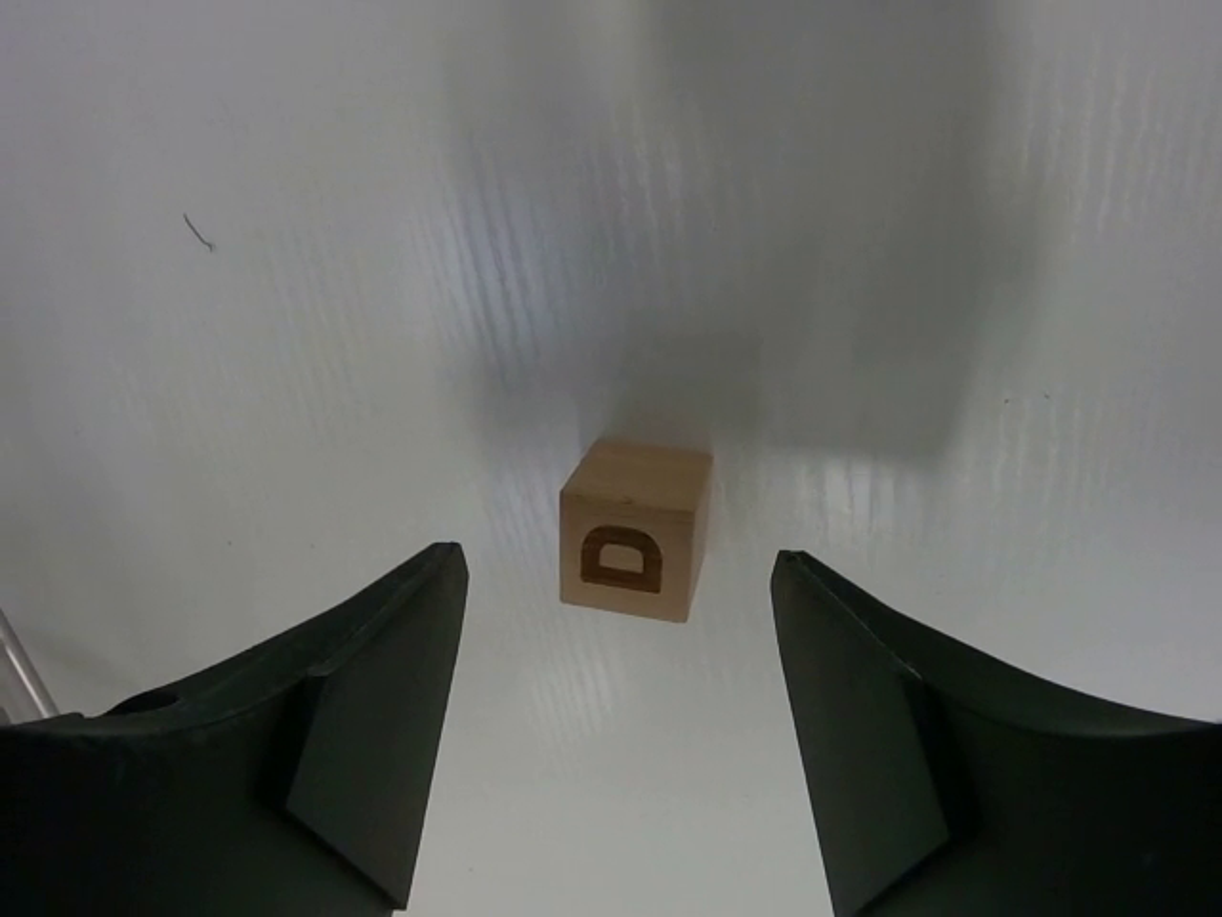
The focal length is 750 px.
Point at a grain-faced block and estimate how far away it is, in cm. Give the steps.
Location: (634, 501)
Opposite edges: (620, 610), (643, 445)
Span in the image = √((643 − 620)² + (610 − 445)²) = 167 px
Actual span ≈ 3.9 cm
Depth = focal length × actual span / span in the image = 750 × 3.9 / 167 = 17.5 cm
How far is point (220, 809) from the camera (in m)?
0.06
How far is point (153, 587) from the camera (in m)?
0.24
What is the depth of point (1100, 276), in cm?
14.4
